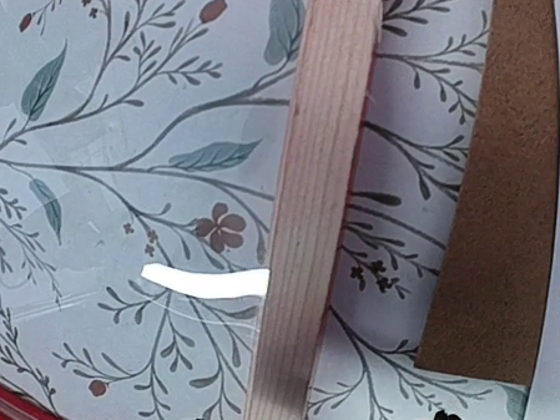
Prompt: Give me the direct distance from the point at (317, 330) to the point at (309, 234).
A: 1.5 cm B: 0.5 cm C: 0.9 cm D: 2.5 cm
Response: D: 2.5 cm

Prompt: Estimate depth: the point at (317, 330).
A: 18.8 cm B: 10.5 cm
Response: B: 10.5 cm

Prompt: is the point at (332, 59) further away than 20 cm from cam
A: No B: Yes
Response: A: No

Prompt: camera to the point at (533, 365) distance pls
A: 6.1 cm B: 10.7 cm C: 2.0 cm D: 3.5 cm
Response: B: 10.7 cm

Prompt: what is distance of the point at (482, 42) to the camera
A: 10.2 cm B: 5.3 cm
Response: A: 10.2 cm

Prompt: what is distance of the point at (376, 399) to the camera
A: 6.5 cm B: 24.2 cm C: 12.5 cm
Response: C: 12.5 cm

